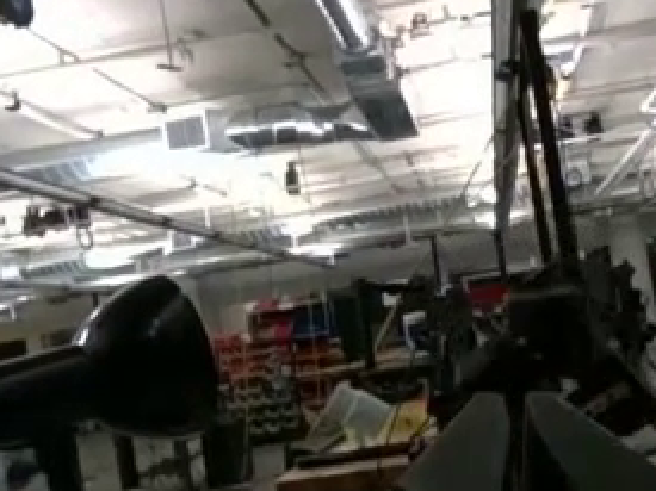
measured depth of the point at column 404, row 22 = 4.616 m.
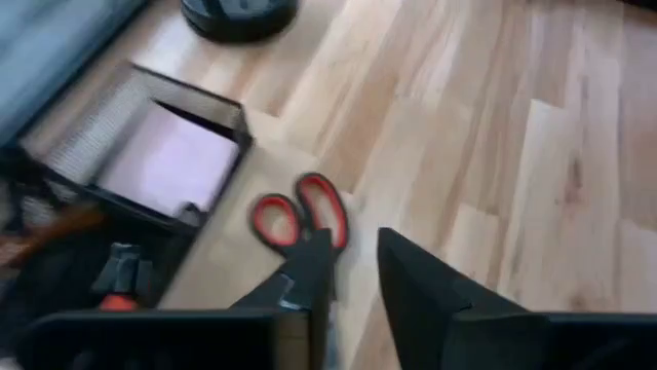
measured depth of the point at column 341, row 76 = 0.336 m.
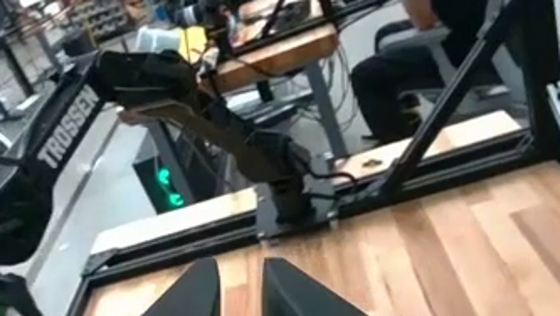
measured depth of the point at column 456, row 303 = 0.630 m.
